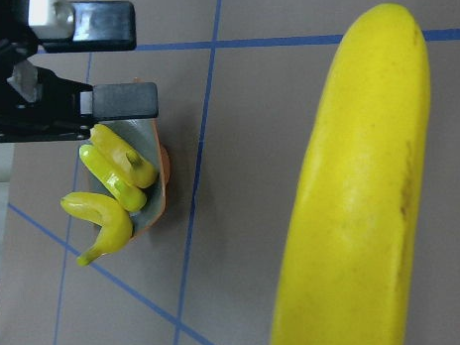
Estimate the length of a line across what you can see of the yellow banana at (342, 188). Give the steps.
Physical size ~ 3.9 cm
Edge pixels: (299, 183), (420, 198)
Size in the image = sqrt((420 - 299)**2 + (198 - 183)**2) = 122 px
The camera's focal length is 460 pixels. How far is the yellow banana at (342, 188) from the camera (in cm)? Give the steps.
Depth = focal length * physical size / size in the image = 460 * 3.9 / 122 = 14.7 cm
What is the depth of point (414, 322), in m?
0.41
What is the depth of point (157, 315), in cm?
69.0
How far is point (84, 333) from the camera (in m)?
0.85
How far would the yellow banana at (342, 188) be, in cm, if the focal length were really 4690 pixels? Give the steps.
Depth = focal length * physical size / size in the image = 4690 * 3.9 / 122 = 149.9 cm
